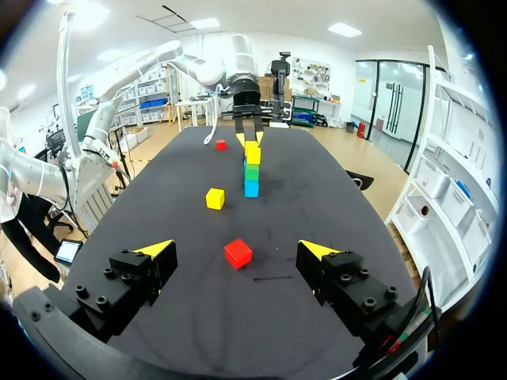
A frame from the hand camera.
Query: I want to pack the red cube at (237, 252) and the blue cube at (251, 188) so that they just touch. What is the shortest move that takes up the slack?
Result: 144 millimetres.
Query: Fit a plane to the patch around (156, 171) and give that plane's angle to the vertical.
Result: 90 degrees.
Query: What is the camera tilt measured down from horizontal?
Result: 37 degrees.
